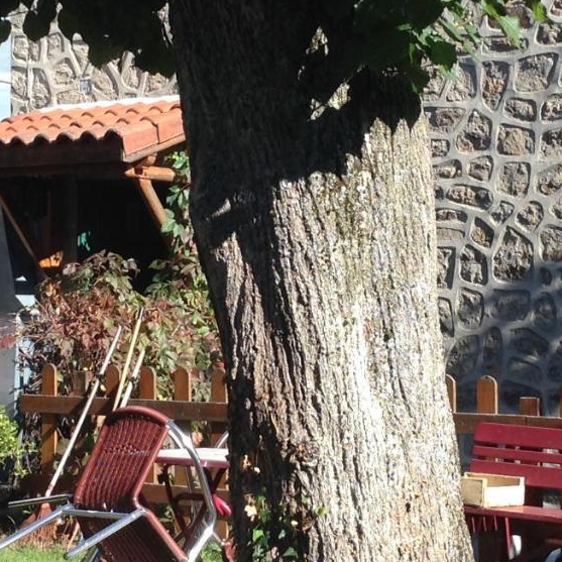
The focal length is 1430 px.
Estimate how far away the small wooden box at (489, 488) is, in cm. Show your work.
Opposite edges: (461, 489), (525, 494)
Physical size ~ 29.6 cm
Size in the image = sqrt((525 - 461)**2 + (494 - 489)**2) = 64 px
Distance from the camera = focal length * physical size / size in the image = 1430 * 29.6 / 64 = 661.4 cm
